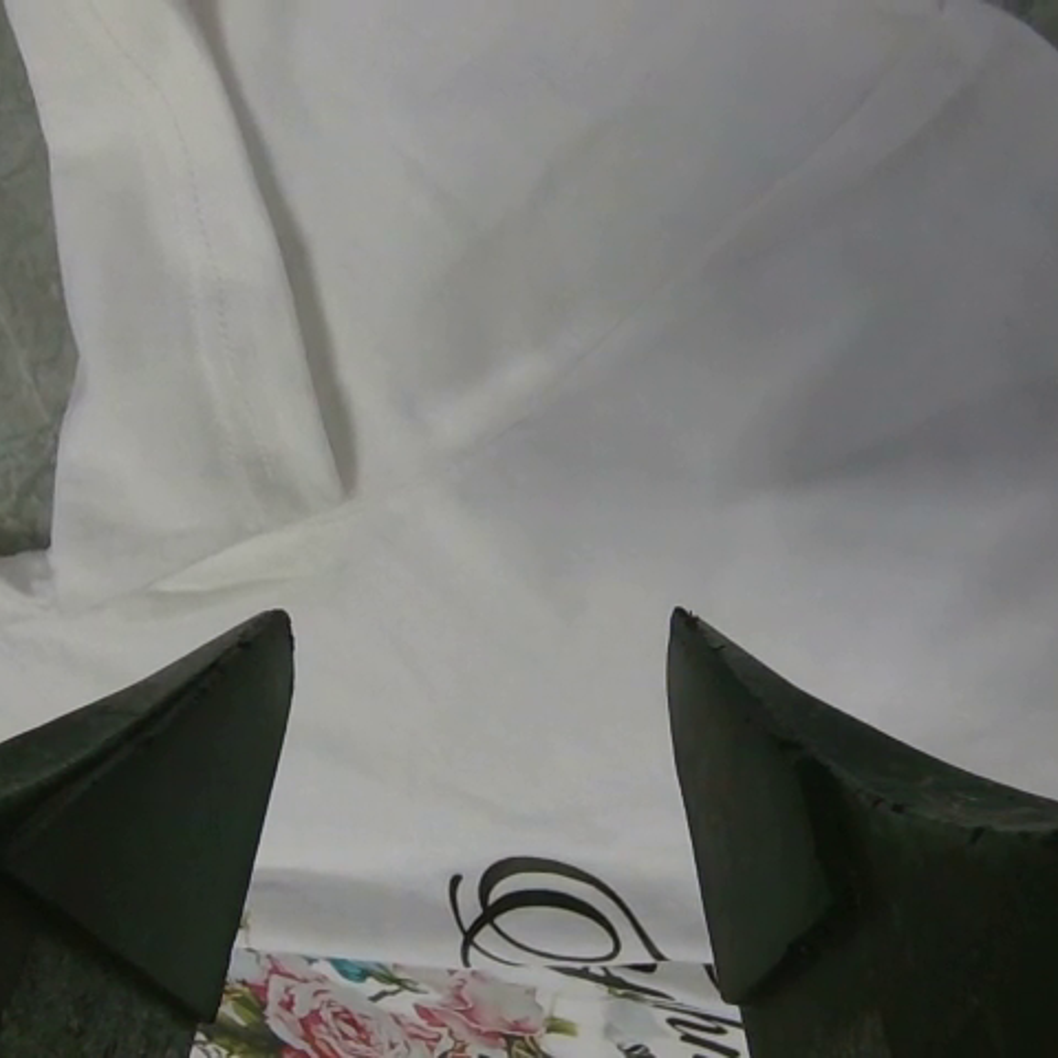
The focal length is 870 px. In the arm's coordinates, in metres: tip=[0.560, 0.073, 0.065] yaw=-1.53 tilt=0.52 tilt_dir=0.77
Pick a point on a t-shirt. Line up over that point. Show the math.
T-shirt: pixel (516, 329)
Going straight down, the gripper lands at: (557, 518)
Gap right in the picture ~ -0.009 m
Gap up in the picture ~ 0.040 m
Picture right, in the arm's axes = (cos(yaw), sin(yaw)) = (cos(-1.53), sin(-1.53)) = (0.041, -0.999)
Picture up, in the arm's axes = (-sin(yaw), cos(yaw)) = (0.999, 0.041)
Move = gap right * picture right + gap up * picture up = -0.009 * (0.041, -0.999) + 0.040 * (0.999, 0.041) = (0.040, 0.011) m
Target = tip + move = (0.560, 0.073) + (0.040, 0.011) = (0.600, 0.084) m
Distance to move = sqrt(0.040**2 + 0.011**2) = 0.041 m
Lined up already (within 0.02 m)? 0.041 >= 0.02, so no
